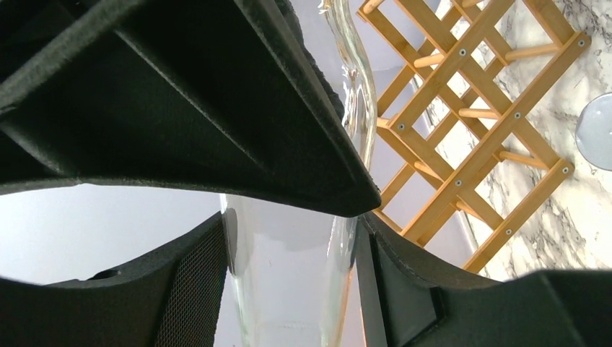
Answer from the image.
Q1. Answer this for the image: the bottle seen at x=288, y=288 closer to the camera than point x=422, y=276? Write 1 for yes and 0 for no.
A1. 0

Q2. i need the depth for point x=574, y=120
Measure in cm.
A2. 38.8 centimeters

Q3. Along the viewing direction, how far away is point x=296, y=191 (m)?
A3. 0.093 meters

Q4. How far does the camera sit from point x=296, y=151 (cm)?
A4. 8.5 centimeters

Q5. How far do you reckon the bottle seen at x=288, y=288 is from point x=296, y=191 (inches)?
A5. 2.1 inches

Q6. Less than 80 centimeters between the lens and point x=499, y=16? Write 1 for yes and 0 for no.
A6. 1

